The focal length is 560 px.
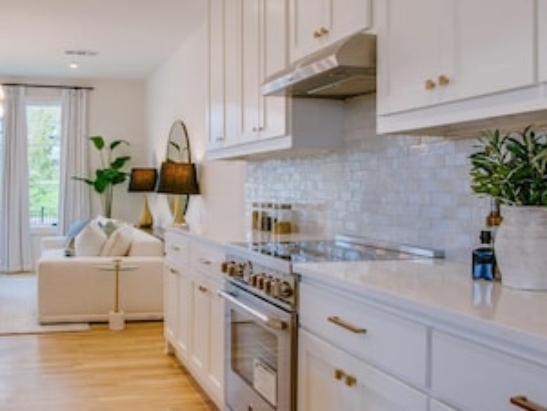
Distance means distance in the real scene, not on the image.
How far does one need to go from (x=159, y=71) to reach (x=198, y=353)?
474 centimetres

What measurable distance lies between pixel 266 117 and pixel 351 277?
4.48 feet

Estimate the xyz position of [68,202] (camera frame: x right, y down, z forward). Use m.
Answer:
(-2.89, -0.04, 7.53)

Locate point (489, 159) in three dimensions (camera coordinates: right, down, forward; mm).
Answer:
(643, -145, 1871)

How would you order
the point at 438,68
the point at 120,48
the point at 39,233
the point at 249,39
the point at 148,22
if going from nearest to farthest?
the point at 438,68
the point at 249,39
the point at 148,22
the point at 120,48
the point at 39,233

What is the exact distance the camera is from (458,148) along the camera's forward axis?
2.20m

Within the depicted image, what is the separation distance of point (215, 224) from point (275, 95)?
2055mm

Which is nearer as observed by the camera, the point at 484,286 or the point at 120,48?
the point at 484,286

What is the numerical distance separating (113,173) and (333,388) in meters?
6.06

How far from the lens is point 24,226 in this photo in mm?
7286

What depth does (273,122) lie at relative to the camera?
2.88m

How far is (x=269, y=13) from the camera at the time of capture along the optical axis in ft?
9.38

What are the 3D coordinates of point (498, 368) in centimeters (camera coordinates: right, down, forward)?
(44, 33, 125)

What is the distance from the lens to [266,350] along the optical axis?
230 centimetres

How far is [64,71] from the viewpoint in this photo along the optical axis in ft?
23.2

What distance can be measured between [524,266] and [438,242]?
2.13 feet

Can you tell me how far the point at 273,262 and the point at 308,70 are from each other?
0.75m

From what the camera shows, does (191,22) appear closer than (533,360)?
No

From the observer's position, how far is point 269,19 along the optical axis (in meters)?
2.86

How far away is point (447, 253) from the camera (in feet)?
7.38

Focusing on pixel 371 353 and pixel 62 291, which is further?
pixel 62 291

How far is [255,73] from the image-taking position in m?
3.05

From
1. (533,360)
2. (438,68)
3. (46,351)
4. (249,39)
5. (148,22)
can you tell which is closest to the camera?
(533,360)
